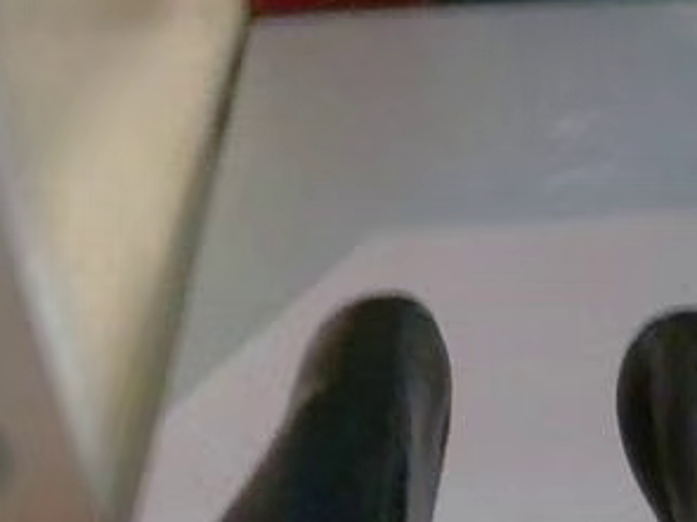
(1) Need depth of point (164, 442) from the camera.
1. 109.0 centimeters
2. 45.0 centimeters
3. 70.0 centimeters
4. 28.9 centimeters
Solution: 4. 28.9 centimeters
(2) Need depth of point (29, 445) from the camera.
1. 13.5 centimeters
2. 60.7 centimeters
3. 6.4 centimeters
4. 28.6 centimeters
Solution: 4. 28.6 centimeters
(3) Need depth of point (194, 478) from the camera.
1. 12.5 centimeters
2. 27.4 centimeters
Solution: 2. 27.4 centimeters
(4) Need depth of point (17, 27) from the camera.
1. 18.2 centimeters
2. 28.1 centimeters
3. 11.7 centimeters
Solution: 2. 28.1 centimeters
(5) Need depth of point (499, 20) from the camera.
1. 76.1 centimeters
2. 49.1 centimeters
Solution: 1. 76.1 centimeters
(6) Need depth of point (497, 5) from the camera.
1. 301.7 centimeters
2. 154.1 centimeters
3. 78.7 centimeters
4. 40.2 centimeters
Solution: 3. 78.7 centimeters
